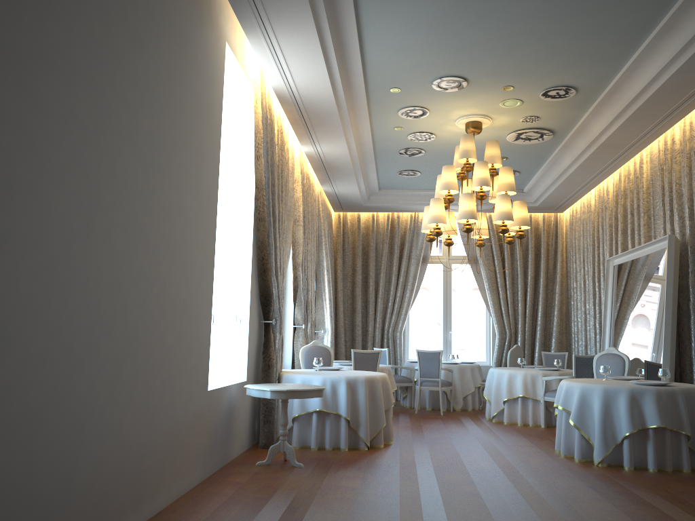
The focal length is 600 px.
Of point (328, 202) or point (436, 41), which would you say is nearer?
point (436, 41)

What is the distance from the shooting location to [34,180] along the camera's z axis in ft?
9.10

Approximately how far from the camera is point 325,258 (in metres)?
11.6

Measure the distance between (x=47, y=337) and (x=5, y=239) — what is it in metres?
0.56

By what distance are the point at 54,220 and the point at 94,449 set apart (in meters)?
1.31

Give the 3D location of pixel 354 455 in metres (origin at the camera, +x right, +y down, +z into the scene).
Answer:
(0.08, 2.12, 6.53)

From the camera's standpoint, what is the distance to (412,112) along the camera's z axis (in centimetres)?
813

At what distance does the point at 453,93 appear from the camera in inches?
295

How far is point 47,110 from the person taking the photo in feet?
9.41

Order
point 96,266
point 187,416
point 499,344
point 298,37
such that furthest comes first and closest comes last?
point 499,344
point 298,37
point 187,416
point 96,266

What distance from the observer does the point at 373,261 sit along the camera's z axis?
43.1 feet

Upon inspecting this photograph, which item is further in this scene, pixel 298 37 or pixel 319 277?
pixel 319 277

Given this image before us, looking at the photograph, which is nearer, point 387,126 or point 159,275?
point 159,275

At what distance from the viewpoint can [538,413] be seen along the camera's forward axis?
30.3 feet

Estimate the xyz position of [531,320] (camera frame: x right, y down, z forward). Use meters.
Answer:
(3.86, 1.26, 12.67)

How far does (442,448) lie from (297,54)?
4.69 metres

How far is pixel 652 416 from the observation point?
6.09 meters

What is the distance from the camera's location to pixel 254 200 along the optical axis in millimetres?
6978

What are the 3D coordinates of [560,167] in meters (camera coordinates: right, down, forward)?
(3.59, -1.57, 10.11)

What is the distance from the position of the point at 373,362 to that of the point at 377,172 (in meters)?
3.81

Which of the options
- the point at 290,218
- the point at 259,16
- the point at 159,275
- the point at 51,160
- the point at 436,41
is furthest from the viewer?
the point at 290,218

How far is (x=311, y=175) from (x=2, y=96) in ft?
26.6

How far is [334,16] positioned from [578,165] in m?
5.48
